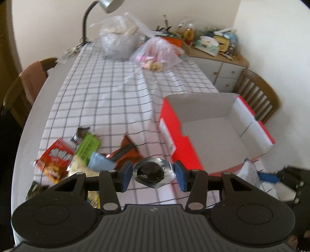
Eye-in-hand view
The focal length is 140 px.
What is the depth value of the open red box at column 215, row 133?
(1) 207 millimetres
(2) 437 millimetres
(2)
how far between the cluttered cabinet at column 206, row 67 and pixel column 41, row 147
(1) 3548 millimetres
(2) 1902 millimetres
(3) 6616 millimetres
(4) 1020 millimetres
(4)
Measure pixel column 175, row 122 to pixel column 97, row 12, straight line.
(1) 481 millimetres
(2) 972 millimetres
(2)
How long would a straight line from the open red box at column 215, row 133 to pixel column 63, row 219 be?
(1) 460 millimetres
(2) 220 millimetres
(1)
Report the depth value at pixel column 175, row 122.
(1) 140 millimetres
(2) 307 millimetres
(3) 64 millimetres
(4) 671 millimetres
(2)
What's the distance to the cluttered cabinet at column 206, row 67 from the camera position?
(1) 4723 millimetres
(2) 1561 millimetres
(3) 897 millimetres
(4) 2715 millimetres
(3)
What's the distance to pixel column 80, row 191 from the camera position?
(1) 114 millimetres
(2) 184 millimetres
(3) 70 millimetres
(3)
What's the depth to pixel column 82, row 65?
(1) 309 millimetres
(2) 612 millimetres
(2)
